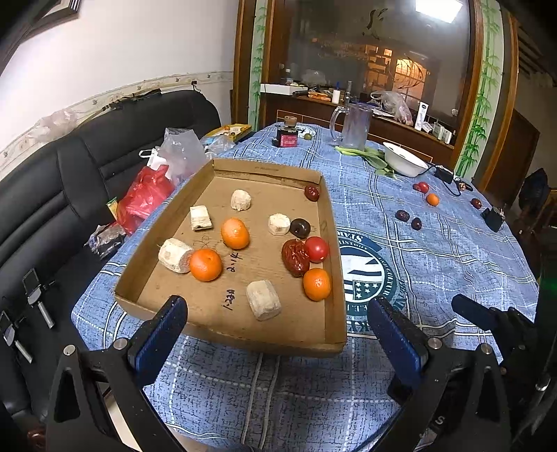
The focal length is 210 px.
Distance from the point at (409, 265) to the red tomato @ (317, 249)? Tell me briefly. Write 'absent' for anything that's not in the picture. About 15.3 centimeters, straight-line.
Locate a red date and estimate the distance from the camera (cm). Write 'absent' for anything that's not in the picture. (296, 257), 22.6 centimeters
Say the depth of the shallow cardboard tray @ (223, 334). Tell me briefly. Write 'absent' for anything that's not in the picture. I'd say 14.1 centimeters.
